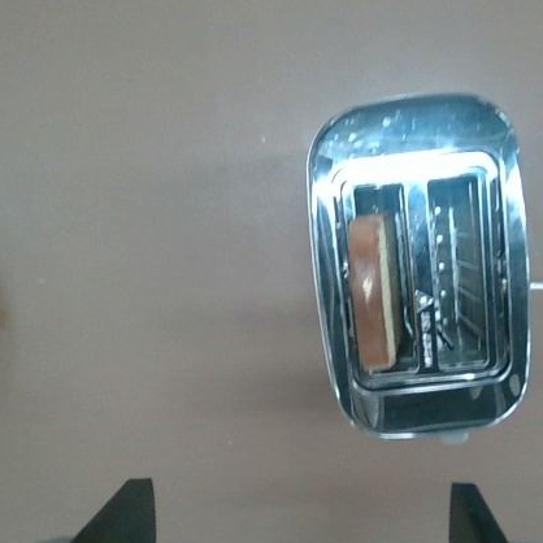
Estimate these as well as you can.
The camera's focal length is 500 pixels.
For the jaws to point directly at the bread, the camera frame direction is up.
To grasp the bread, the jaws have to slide right.
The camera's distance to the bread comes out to 32 centimetres.
